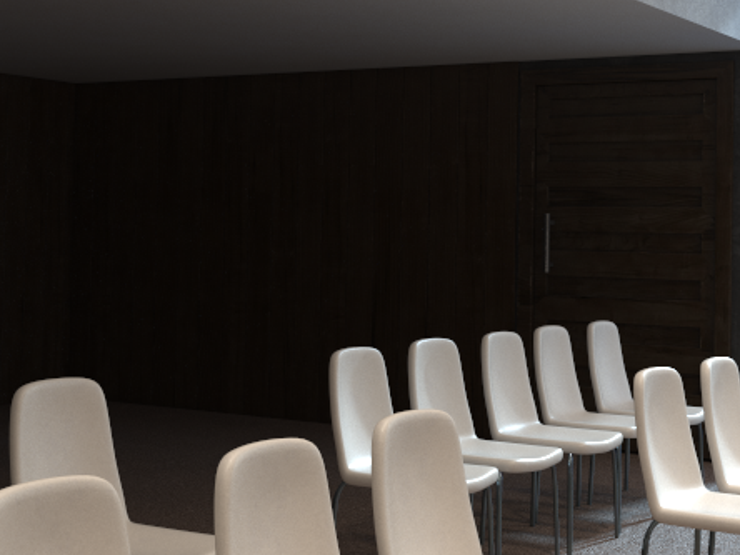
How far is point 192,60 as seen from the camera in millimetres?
9726

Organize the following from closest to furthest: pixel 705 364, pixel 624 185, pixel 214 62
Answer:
pixel 705 364 → pixel 624 185 → pixel 214 62

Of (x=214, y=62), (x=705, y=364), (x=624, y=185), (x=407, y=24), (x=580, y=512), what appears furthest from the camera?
(x=214, y=62)

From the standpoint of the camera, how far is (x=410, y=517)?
3581 mm

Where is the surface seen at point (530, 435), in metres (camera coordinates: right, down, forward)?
(0.71, 0.69, 6.49)

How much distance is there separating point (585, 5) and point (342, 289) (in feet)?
11.8

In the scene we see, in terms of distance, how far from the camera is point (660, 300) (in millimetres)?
8958

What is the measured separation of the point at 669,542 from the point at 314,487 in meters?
3.71

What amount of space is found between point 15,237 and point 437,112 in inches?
135

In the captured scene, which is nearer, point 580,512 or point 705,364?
point 705,364

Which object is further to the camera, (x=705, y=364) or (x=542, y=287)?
(x=542, y=287)

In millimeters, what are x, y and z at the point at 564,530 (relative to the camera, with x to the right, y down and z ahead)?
(878, 1141, 6702)

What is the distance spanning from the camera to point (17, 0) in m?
7.25

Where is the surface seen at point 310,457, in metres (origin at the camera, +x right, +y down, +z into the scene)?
(-0.13, 0.38, 3.14)

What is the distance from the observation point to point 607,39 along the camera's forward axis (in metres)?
8.26

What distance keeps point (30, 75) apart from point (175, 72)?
4.02 feet

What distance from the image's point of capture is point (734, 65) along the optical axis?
28.4 feet

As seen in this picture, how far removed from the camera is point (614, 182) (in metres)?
9.10

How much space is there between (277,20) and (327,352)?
3.08 m

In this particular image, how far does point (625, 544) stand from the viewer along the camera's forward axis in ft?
21.1

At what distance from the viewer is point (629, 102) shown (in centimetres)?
906

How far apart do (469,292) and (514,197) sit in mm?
700

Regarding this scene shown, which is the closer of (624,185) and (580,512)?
(580,512)
